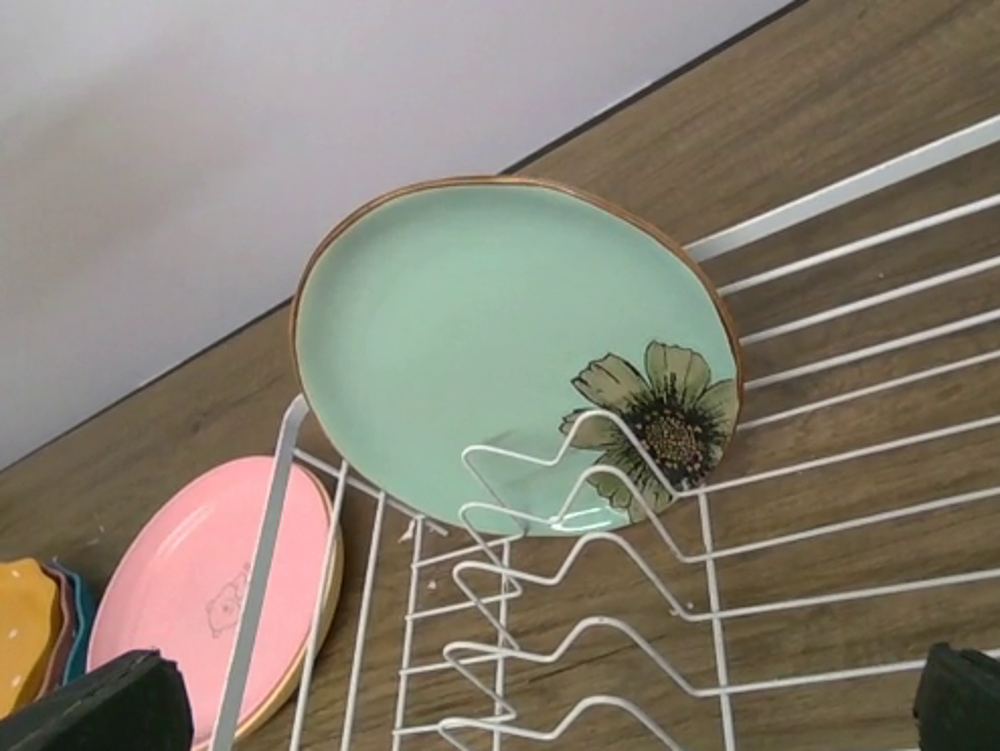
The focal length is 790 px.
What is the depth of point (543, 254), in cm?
31.4
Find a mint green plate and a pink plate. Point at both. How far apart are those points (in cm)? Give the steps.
Mint green plate: pixel (476, 310), depth ≈ 33.8 cm
Pink plate: pixel (175, 594), depth ≈ 54.8 cm
Offset across the image ≈ 28.4 cm
Depth offset = 54.8 − 33.8 = 21.0 cm
Distance = √(offset across the image² + depth offset²) = √(28.4² + 21.0²) = 35.3 cm
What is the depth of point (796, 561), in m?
0.353
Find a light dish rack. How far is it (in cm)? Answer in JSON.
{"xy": [800, 209], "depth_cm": 31.4}
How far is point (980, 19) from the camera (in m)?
0.457
